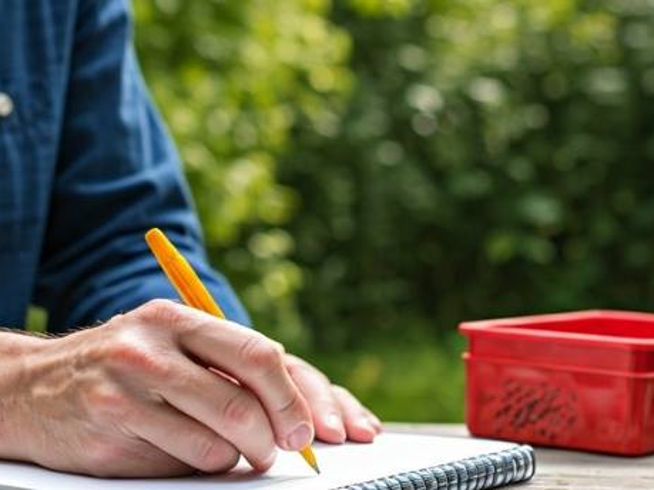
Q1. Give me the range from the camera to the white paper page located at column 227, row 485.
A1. Roughly 841 millimetres from the viewpoint.

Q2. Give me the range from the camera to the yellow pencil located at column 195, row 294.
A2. Roughly 889 millimetres from the viewpoint.

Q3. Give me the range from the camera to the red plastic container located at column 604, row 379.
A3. Roughly 1032 millimetres from the viewpoint.

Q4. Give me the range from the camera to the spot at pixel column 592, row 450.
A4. Roughly 1040 millimetres from the viewpoint.

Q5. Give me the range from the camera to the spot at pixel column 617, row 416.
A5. Roughly 1027 millimetres from the viewpoint.

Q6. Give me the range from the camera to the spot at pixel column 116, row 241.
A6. Roughly 1193 millimetres from the viewpoint.

